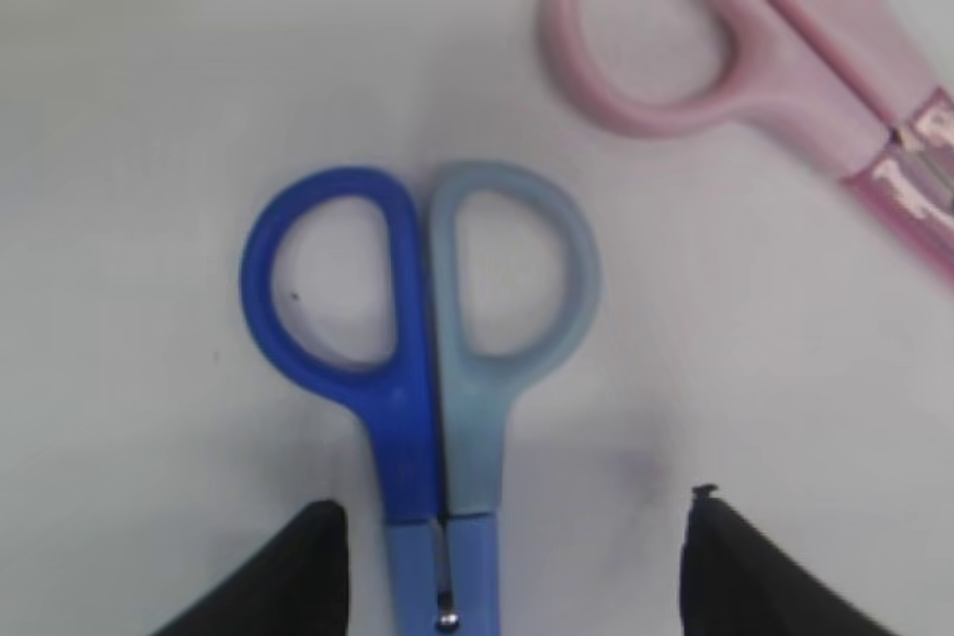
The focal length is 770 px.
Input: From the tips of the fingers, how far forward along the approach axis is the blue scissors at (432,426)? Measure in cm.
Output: 0.7 cm
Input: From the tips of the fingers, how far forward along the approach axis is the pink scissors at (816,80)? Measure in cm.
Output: 1.7 cm
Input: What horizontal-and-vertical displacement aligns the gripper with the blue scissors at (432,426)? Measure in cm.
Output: left 1.3 cm, then up 1.9 cm
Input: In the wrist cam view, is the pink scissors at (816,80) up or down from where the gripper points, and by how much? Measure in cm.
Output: up 6.9 cm
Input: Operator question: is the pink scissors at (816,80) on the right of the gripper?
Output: yes
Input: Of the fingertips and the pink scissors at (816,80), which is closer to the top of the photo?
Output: the pink scissors at (816,80)
